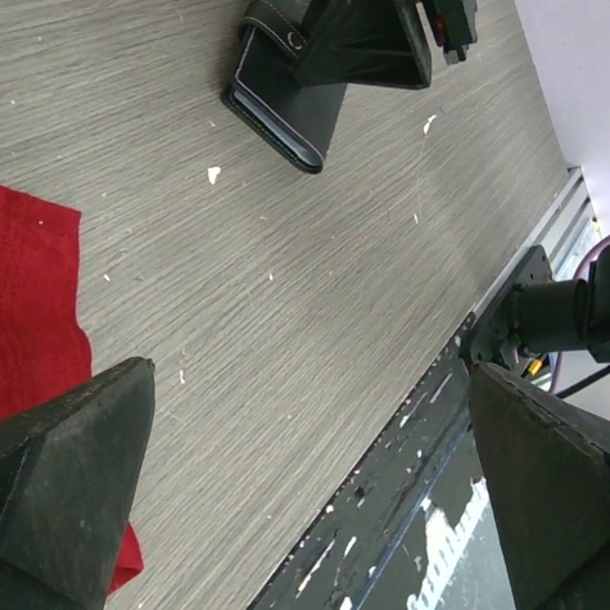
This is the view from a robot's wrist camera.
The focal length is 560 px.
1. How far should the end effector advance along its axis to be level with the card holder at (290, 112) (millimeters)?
Approximately 203 mm.
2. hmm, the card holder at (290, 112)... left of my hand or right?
That's left.
